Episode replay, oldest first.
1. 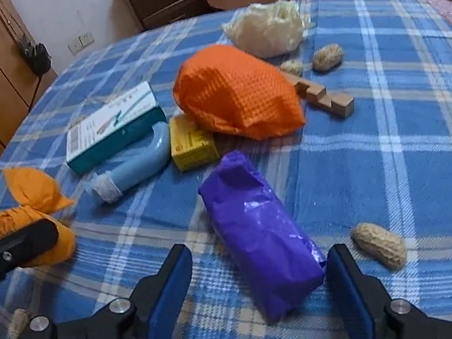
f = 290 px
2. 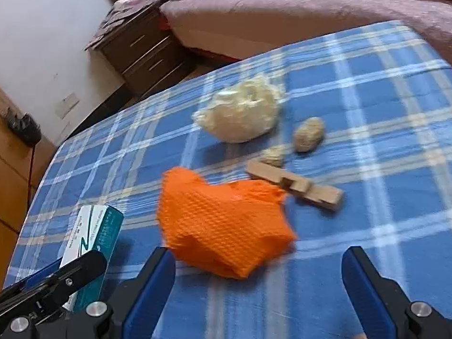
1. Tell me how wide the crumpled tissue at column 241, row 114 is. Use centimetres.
4.7
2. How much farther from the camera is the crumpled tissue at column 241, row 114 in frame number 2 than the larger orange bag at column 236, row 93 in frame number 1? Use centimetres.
6.4
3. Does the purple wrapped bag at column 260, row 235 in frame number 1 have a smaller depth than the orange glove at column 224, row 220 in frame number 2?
yes
